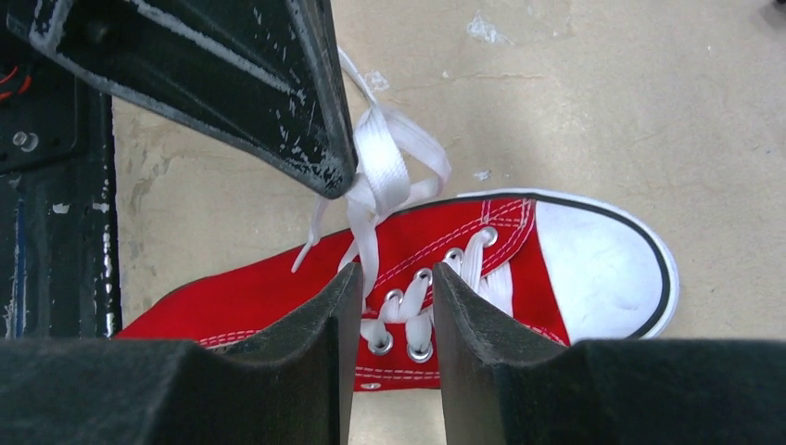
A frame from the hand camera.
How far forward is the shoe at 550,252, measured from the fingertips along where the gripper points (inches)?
0.4 inches
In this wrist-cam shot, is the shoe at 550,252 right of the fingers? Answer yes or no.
yes
